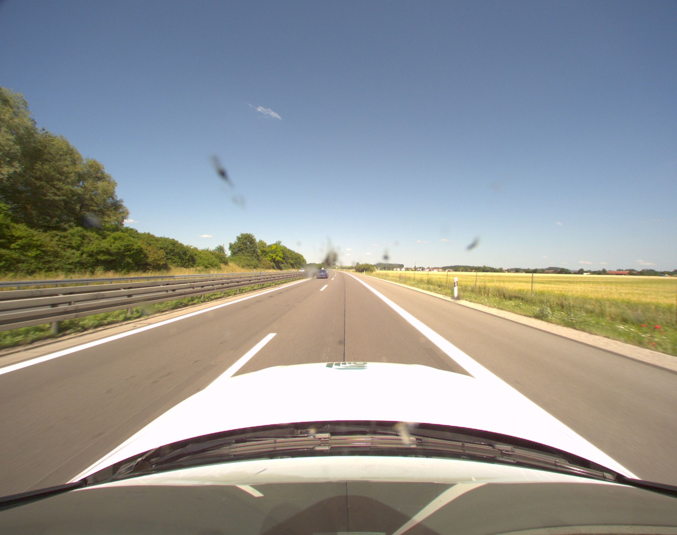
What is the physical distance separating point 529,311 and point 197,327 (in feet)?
34.1

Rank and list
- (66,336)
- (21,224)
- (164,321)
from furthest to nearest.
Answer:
(21,224)
(164,321)
(66,336)

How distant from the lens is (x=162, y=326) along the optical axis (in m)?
7.07

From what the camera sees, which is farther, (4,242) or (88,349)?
(4,242)

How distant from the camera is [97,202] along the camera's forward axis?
92.0ft

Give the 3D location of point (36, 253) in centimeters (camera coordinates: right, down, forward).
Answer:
(-2512, -103, 2078)

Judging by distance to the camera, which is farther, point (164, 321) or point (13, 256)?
point (13, 256)

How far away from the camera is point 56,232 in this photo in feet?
76.6

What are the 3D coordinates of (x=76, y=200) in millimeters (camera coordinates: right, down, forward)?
(-27520, -6683, 26179)

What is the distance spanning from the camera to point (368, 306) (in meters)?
9.97

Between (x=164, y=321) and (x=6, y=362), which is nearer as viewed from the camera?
(x=6, y=362)

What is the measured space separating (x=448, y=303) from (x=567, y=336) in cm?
519

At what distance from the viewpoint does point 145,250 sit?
1311 inches

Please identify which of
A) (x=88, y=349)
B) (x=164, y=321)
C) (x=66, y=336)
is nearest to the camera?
(x=88, y=349)

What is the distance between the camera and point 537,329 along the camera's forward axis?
600 centimetres

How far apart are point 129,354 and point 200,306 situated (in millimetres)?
6592

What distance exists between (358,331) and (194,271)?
4533 cm

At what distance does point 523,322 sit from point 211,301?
1245 cm

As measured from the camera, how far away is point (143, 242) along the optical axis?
112 feet

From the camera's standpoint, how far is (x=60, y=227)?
2395 centimetres

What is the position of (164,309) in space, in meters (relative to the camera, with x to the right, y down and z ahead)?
(-6.61, 1.58, 9.38)

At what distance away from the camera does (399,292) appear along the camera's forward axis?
15231 mm

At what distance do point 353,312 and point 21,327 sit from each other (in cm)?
766
